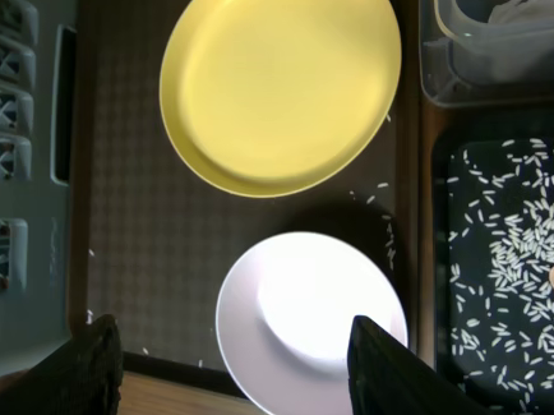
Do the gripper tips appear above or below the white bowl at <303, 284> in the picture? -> Below.
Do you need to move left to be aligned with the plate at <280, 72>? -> No.
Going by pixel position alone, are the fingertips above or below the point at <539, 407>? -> Above.
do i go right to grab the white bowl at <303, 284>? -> Yes.
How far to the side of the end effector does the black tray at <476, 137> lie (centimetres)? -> Right: 15.5 cm.
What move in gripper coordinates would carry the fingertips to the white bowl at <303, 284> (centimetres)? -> Right: 5.2 cm / down: 10.8 cm / forward: 17.5 cm.
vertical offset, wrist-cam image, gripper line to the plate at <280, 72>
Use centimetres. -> Up: 2.8 cm.
